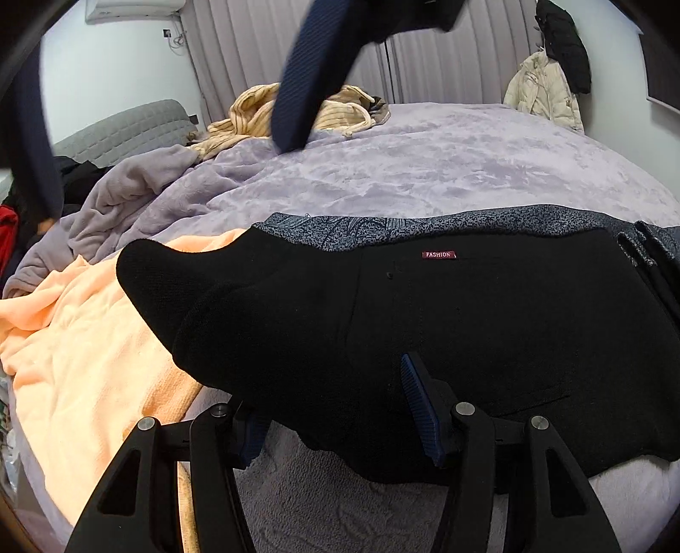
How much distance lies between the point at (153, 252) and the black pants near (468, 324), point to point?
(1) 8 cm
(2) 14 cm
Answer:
(2) 14 cm
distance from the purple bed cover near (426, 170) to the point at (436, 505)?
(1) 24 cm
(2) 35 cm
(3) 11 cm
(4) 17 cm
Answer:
(2) 35 cm
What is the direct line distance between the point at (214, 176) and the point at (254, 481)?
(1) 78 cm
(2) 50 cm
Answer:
(2) 50 cm
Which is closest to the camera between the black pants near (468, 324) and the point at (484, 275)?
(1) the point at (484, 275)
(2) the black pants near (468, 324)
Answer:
(2) the black pants near (468, 324)
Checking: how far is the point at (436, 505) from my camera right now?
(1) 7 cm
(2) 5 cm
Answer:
(1) 7 cm
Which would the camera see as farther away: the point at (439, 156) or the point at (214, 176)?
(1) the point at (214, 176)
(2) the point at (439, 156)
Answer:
(1) the point at (214, 176)
